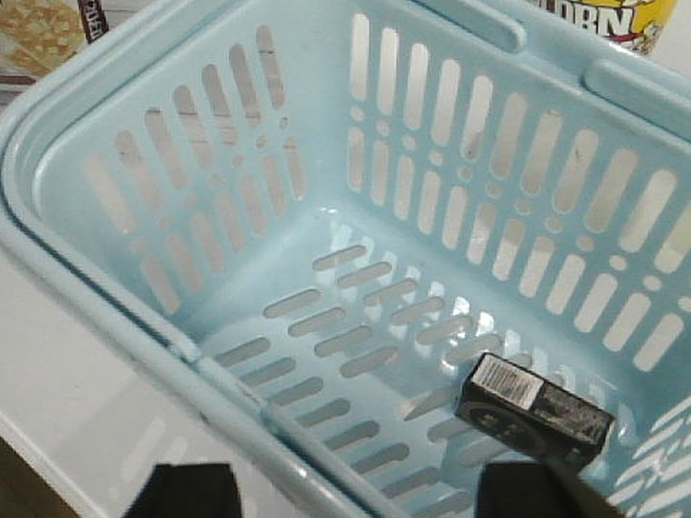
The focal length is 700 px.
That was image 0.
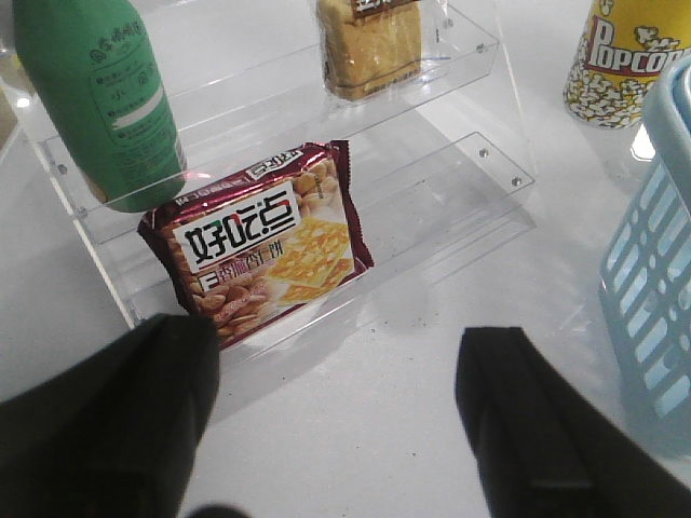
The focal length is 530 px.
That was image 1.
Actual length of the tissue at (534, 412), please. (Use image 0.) 73 millimeters
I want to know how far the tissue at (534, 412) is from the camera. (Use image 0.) 354 millimeters
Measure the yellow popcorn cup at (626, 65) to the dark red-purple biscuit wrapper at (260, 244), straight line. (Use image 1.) 388 millimeters
